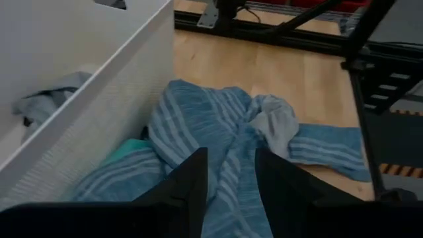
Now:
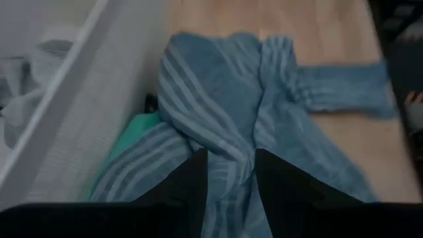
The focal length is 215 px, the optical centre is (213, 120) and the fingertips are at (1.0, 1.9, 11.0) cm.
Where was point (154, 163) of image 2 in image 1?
[127, 174]
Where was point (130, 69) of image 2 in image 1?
[131, 102]
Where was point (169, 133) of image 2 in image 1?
[149, 156]
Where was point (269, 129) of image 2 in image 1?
[235, 169]
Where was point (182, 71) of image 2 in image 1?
[171, 109]
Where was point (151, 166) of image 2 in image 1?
[125, 175]
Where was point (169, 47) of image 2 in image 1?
[166, 89]
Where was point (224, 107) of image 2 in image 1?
[200, 143]
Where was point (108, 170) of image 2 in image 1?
[89, 176]
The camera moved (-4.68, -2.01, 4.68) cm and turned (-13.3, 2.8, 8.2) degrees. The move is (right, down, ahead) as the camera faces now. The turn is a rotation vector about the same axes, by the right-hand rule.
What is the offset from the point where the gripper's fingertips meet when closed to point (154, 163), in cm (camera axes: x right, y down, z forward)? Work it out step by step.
Same point in image 1: (127, 174)
Lens distortion: small
With the camera's turn undone = (127, 174) rotated by (13.3, -2.8, -8.2) degrees = (123, 136)
Disparity in x = 123 - 154 = -31 px
Pixels from centre = 123 - 213 = -90 px
Depth = (focal length × move right - pixels from centre × move ahead) / disparity = (215 × (-4.68) - (-90) × 4.68) / (-31) = (-1006.2 - (-421.2)) / (-31) = -585 / (-31) = 18.9 cm
Right of the camera = (x - centre x) × depth / focal length = (154 - 213) × 18.9 / 215 = -5.2 cm
Down from the camera = (y - centre y) × depth / focal length = (163 - 120) × 18.9 / 215 = 3.8 cm
Offset = (right, down, depth) - fingertips = (-5.2, 3.8, 18.9) - (1.0, 1.9, 11.0) = (-6.2, 1.9, 7.9) cm
Between the fingers? no
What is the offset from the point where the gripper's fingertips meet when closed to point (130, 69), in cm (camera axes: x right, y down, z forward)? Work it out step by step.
Same point in image 1: (131, 102)
Lens distortion: small
With the camera's turn undone = (131, 102) rotated by (13.3, -2.8, -8.2) degrees = (109, 63)
Disparity in x = 109 - 130 = -21 px
Pixels from centre = 109 - 213 = -104 px
Depth = (focal length × move right - pixels from centre × move ahead) / disparity = (215 × (-4.68) - (-104) × 4.68) / (-21) = (-1006.2 - (-486.72)) / (-21) = -519.48 / (-21) = 24.7 cm
Right of the camera = (x - centre x) × depth / focal length = (130 - 213) × 24.7 / 215 = -9.5 cm
Down from the camera = (y - centre y) × depth / focal length = (69 - 120) × 24.7 / 215 = -5.9 cm
Offset = (right, down, depth) - fingertips = (-9.5, -5.9, 24.7) - (1.0, 1.9, 11.0) = (-10.5, -7.8, 13.7) cm
Between the fingers? no
